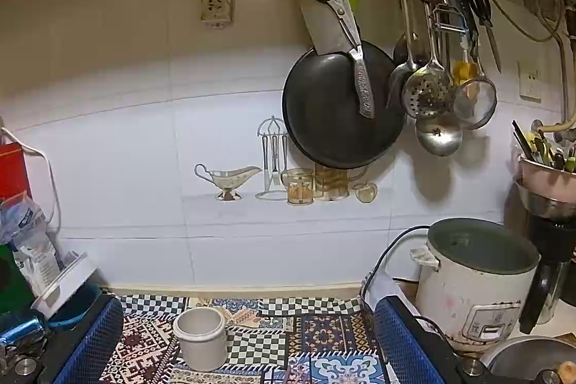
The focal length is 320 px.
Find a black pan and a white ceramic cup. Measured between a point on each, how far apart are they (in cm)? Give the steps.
Black pan: pixel (320, 103), depth ≈ 50.5 cm
White ceramic cup: pixel (196, 346), depth ≈ 50.5 cm
Offset in the image plane ≈ 45.9 cm
Depth offset = 50.5 - 50.5 = 0.0 cm
Total distance = sqrt(offset in the image plane^2 + depth offset^2) = sqrt(45.9^2 + 0.0^2) = 45.9 cm
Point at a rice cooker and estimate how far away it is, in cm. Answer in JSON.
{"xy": [478, 267], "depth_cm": 41.6}
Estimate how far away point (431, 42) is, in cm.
43.2
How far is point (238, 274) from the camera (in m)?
0.716
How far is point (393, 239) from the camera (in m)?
0.656
